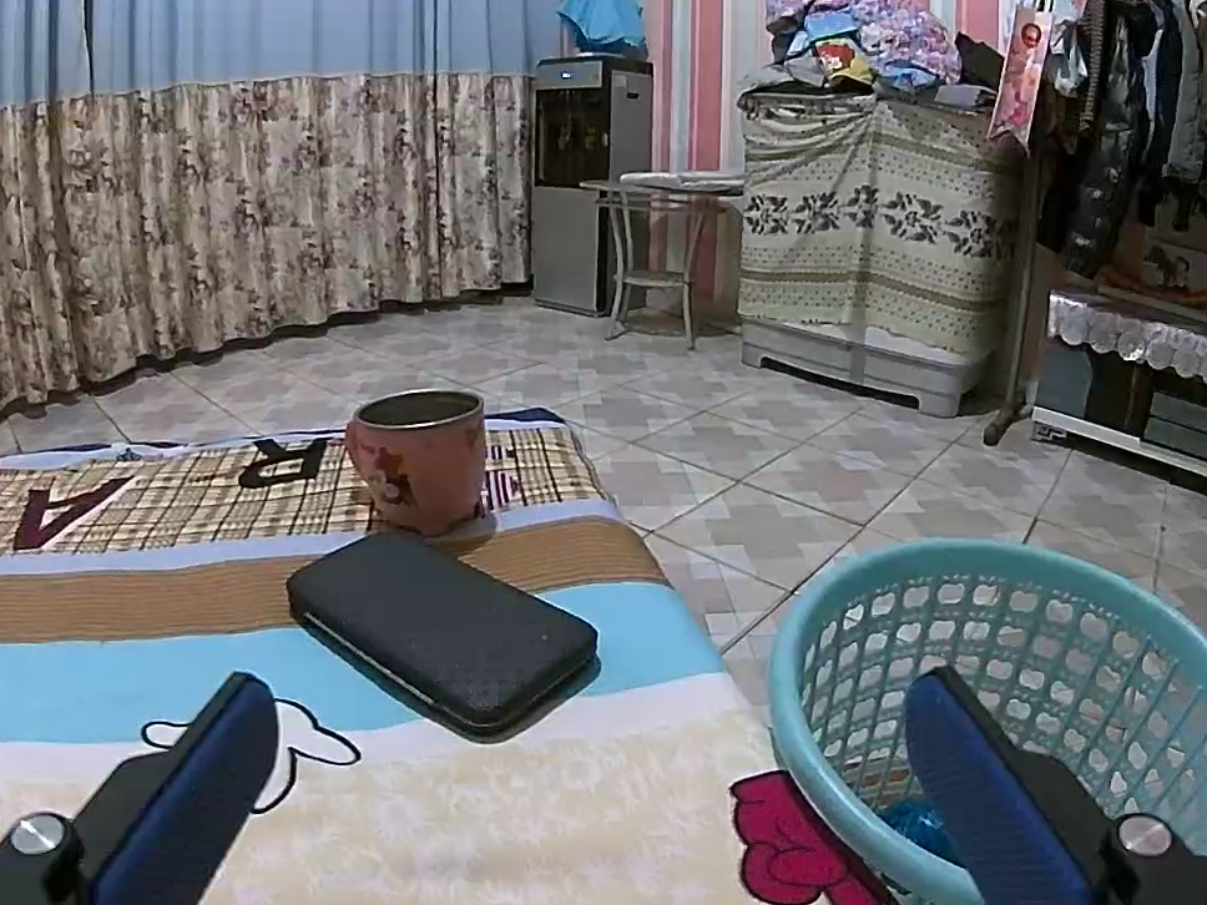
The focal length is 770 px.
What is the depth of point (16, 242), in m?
1.80
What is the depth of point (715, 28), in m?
2.60
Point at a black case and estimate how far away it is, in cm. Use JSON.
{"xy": [443, 636], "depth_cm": 33.6}
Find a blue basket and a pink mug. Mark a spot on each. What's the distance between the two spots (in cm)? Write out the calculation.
Blue basket: at (1023, 630), depth ≈ 39.2 cm
Pink mug: at (420, 461), depth ≈ 42.8 cm
Gap across the image ≈ 36.5 cm
Depth gap = 42.8 - 39.2 = 3.6 cm
Distance = √(gap across the image² + depth gap²) = √(36.5² + 3.6²) = 36.7 cm
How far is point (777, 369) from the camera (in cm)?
238.3
